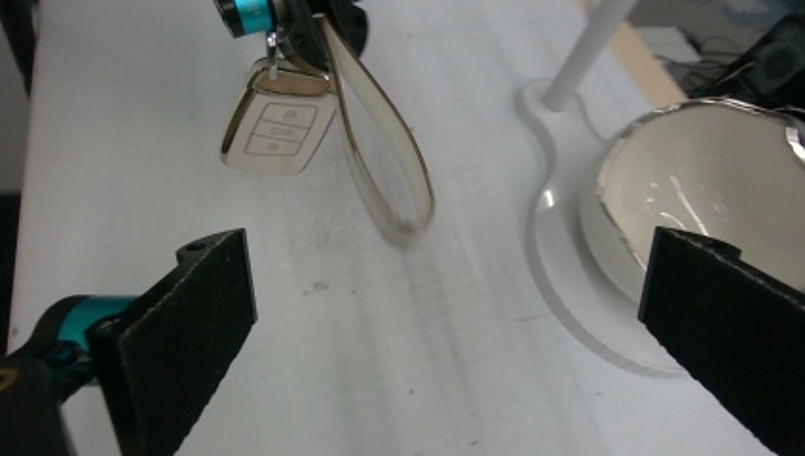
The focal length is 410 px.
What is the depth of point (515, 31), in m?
0.414
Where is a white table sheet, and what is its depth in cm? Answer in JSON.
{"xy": [412, 356], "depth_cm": 24.8}
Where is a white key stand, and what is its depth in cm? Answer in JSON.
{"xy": [593, 308], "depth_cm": 26.8}
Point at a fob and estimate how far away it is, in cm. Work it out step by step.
Position in the image: (285, 107)
Endpoints: (238, 106), (319, 138)
Apparent size = √((319 - 238)² + (138 - 106)²) = 87 px
Physical size ≈ 3.9 cm
Distance from the camera = focal length × physical size / apparent size = 410 × 3.9 / 87 = 18.4 cm
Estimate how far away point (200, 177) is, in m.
0.279
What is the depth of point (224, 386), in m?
0.223
